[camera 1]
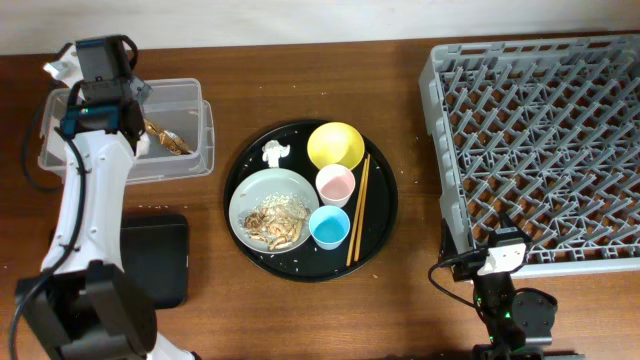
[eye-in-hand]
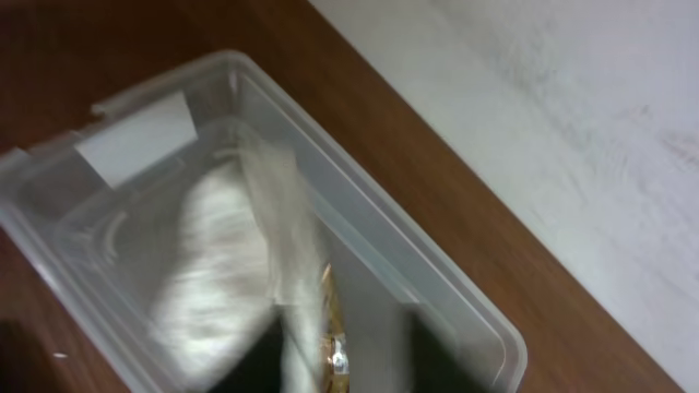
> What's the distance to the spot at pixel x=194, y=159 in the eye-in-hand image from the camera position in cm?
34.4
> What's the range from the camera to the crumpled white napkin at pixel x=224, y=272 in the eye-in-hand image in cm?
28.7
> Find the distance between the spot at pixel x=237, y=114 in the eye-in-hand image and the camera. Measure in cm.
33.9
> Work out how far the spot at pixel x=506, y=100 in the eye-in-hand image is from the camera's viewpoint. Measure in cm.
33.9
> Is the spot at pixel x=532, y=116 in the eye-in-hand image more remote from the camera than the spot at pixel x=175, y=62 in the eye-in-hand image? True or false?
False.
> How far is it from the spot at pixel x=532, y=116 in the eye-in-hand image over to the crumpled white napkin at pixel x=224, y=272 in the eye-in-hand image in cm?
30.7
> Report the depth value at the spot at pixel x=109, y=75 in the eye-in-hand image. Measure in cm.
35.8
